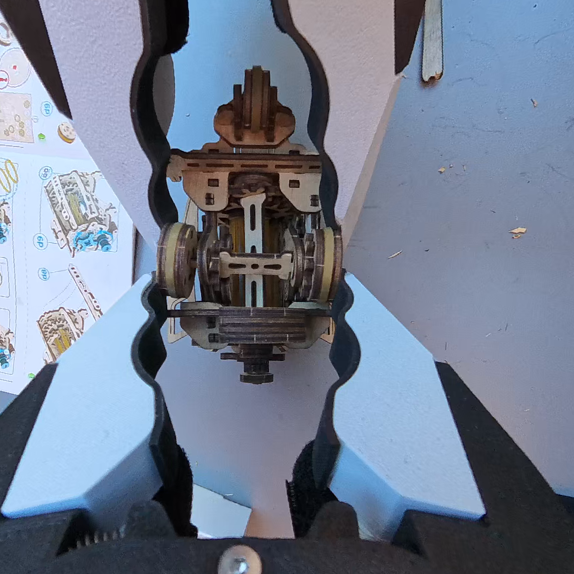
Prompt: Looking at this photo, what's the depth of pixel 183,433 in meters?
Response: 0.216

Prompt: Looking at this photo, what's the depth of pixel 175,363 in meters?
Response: 0.214

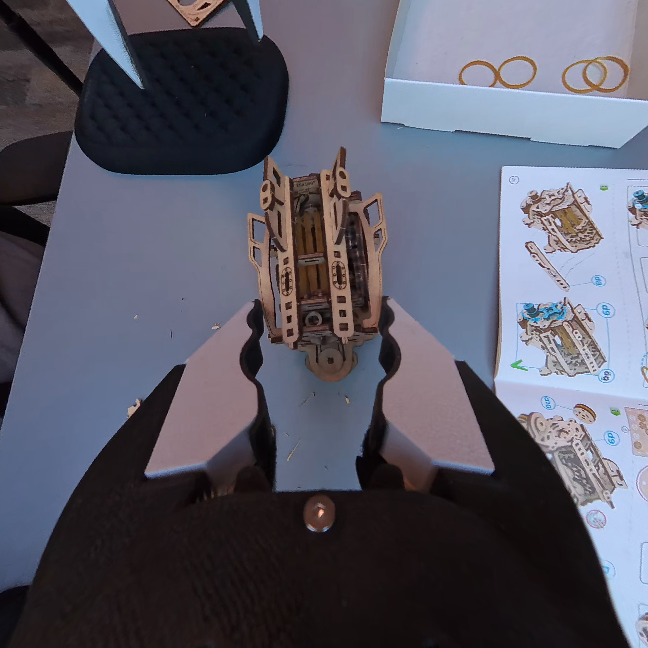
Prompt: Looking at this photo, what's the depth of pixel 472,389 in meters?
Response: 0.081

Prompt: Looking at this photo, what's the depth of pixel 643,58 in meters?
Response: 0.187

